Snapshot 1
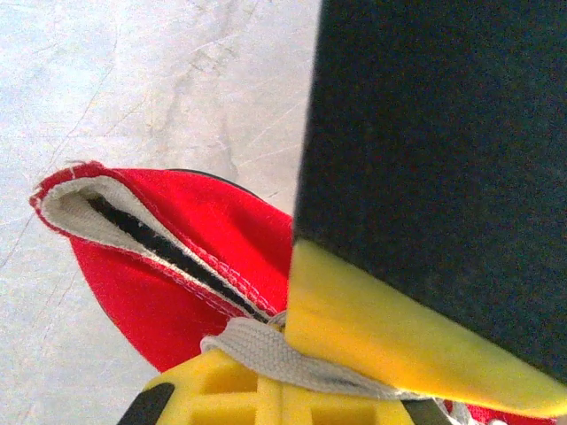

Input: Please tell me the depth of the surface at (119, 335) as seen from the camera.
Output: Close to 14.2 cm.
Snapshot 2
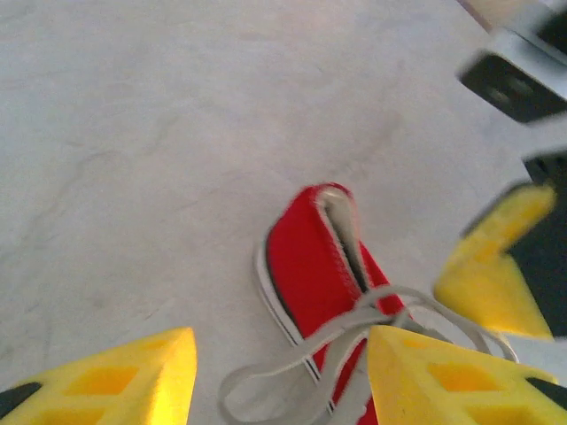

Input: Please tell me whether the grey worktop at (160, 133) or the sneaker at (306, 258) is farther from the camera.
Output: I'd go with the grey worktop.
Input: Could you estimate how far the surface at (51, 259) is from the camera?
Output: Looks like 17.7 cm.
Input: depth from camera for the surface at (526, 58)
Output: Its depth is about 13.0 cm.
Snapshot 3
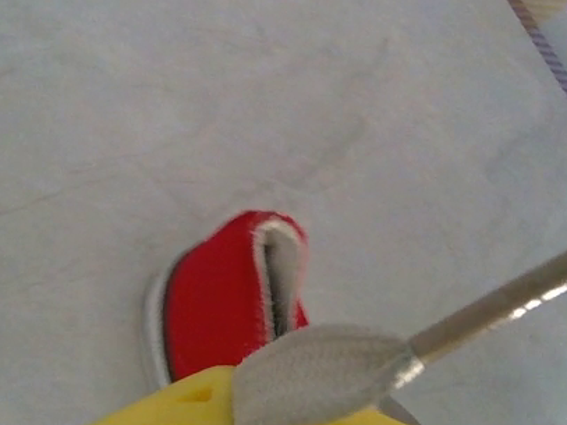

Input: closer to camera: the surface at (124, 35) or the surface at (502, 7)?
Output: The surface at (124, 35), it seems.
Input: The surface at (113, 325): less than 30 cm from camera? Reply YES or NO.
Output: YES
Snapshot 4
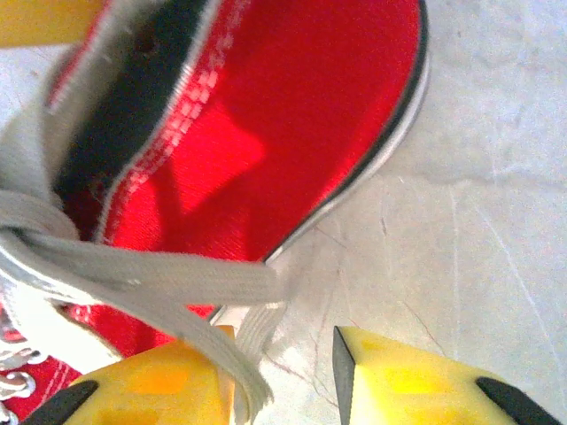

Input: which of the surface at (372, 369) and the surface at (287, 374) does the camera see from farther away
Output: The surface at (287, 374) is farther.
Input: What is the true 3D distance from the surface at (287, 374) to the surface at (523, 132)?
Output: Around 10.5 cm.
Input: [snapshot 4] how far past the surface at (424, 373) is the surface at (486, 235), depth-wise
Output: 2.8 cm.
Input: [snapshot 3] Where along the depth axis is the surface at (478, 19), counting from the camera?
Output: Depth: 52.6 cm.
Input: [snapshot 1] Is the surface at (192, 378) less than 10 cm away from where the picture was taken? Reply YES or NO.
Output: YES
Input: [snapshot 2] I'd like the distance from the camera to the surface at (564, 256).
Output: It's about 12.1 cm away.
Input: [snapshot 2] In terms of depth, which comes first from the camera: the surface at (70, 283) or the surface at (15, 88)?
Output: The surface at (70, 283), I think.
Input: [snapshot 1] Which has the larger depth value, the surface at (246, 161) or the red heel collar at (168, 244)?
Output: The surface at (246, 161) is more distant.
